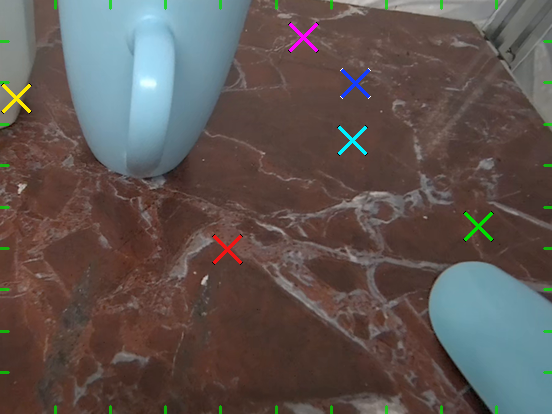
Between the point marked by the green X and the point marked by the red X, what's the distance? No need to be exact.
147 mm

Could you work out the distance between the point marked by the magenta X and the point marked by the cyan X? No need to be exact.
108 mm

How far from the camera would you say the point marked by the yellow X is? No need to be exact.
188 mm

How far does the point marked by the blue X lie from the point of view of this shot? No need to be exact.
331 mm

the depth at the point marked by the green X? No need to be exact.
275 mm

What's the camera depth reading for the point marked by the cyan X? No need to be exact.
290 mm

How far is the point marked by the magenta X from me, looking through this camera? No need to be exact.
350 mm

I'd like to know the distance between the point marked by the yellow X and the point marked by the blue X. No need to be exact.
234 mm

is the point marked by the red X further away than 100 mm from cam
yep

